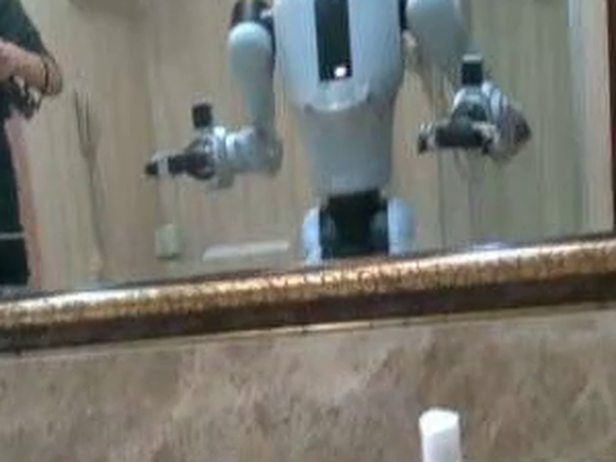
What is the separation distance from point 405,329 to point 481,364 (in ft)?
0.266

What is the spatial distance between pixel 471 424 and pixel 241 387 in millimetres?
248

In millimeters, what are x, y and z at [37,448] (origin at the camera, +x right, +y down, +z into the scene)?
(-320, 195, 800)

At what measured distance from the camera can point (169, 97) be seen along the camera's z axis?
314.4 cm

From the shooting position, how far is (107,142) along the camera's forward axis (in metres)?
2.859

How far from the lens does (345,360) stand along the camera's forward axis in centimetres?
69.8

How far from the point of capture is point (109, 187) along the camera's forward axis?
2.857 meters

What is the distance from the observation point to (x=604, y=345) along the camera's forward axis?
2.080 feet

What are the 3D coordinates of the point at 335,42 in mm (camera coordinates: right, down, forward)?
(61, -301, 1446)

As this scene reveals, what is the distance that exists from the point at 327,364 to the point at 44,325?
325 mm

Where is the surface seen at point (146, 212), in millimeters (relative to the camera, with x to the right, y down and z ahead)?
(-737, -58, 3119)

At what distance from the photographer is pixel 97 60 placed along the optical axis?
2.817m

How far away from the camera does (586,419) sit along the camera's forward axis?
25.46 inches

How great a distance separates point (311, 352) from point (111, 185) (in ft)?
7.598

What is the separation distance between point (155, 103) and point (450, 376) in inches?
106.11

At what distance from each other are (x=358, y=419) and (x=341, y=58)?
0.858m

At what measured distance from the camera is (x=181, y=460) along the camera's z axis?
75.7cm

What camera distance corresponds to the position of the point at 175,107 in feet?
10.012
